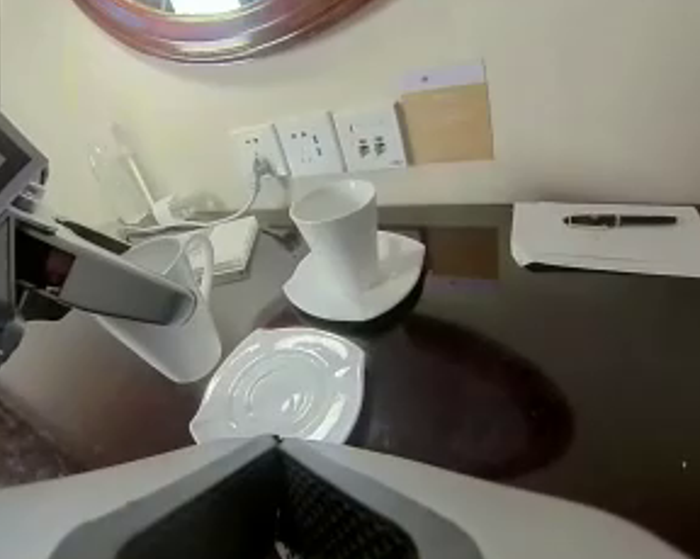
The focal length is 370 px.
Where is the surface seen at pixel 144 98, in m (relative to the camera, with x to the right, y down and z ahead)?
(-0.366, -0.331, 0.549)

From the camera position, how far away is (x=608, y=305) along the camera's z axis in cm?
29.5

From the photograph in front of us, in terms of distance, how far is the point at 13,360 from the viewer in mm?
415

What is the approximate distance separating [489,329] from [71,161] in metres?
1.028

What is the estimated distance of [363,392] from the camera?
284 millimetres

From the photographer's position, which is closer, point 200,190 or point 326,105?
point 326,105

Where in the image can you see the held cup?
(185,348)

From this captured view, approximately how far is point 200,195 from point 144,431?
491 mm

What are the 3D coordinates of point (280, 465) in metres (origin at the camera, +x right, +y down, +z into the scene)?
(-0.019, 0.055, 0.102)

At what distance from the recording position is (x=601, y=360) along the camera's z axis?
0.261m

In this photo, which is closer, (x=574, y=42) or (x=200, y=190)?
(x=574, y=42)

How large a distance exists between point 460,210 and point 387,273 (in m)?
0.155

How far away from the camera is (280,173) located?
21.61 inches

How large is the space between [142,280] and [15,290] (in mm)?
69

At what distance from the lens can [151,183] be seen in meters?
0.695

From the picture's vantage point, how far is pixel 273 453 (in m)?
0.101

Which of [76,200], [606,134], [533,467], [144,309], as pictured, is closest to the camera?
[144,309]

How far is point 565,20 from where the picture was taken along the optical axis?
30.0cm
